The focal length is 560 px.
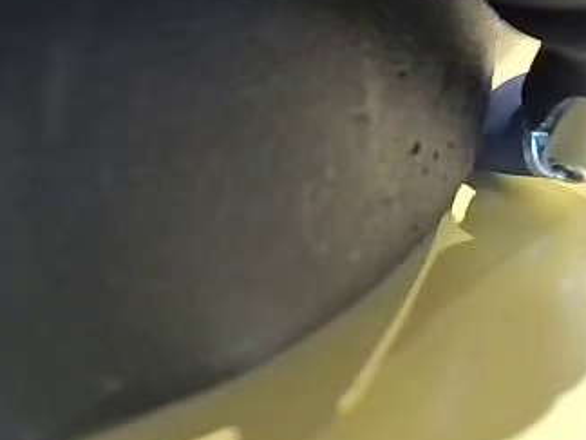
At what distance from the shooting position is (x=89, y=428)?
0.082 meters

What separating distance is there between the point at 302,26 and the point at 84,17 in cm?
3.0

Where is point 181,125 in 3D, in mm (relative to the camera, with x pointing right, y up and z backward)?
(-15, 13, -75)

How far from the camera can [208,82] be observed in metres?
0.074

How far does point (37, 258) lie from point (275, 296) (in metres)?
0.036

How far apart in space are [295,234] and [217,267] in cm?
1.3

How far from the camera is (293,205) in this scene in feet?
0.291

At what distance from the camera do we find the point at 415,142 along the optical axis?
0.301 ft

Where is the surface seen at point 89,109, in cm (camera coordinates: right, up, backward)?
(-2.4, 1.3, -6.5)

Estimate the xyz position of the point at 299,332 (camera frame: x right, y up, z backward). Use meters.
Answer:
(0.001, -0.018, -0.093)

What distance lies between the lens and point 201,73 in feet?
0.238

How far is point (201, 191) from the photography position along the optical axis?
0.082 metres

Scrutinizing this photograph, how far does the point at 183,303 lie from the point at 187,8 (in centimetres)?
4.4

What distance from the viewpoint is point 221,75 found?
0.074 m

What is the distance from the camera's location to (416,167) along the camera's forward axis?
9.1 cm

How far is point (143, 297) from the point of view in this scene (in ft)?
0.278
